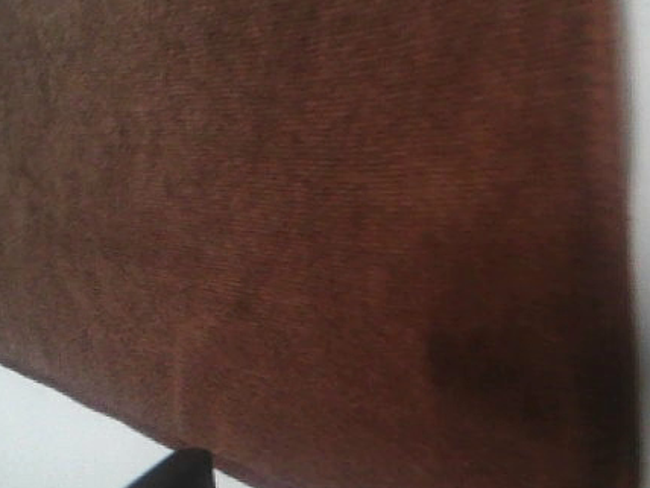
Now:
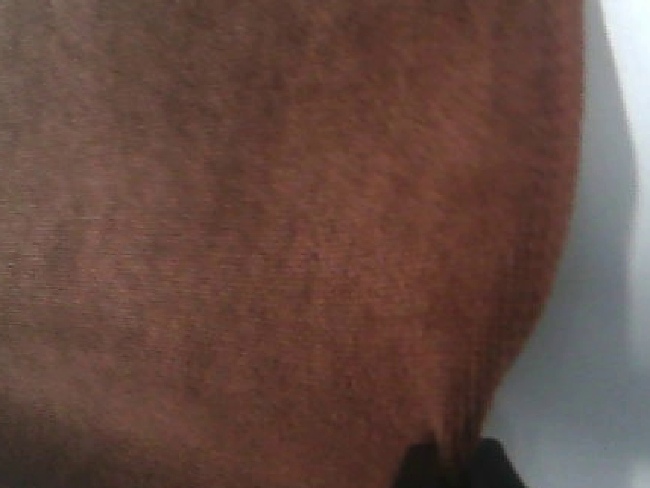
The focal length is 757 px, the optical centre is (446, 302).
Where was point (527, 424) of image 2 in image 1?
out of view
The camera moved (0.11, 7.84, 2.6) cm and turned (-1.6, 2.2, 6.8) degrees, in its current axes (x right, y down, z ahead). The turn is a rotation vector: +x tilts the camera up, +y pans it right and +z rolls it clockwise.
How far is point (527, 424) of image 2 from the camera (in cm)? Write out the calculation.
In image 1: out of view, so can't triangulate
Estimated depth ≈ 15.5 cm
